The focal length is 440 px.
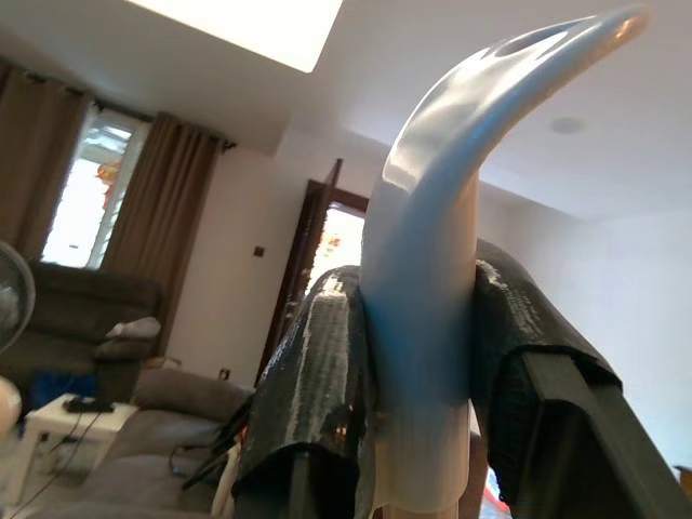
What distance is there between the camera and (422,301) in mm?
71

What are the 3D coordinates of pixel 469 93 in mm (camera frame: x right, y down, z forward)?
(19, -24, 67)

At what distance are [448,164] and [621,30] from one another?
1.40 inches

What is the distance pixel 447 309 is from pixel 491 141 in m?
0.028

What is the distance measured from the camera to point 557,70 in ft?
0.219

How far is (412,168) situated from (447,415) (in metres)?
0.047

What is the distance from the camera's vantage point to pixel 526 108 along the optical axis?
70mm

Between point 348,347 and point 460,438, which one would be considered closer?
point 348,347

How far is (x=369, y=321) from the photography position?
0.076 meters

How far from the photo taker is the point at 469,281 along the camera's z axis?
74mm

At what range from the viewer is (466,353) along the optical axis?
0.078 metres

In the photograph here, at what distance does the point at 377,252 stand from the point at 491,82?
31 millimetres

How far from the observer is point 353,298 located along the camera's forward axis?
0.071m

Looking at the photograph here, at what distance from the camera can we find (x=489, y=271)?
3.03 inches

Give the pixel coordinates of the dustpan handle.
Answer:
(427, 281)

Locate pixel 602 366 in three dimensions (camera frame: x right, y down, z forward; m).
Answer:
(0.036, 0.016, 0.061)
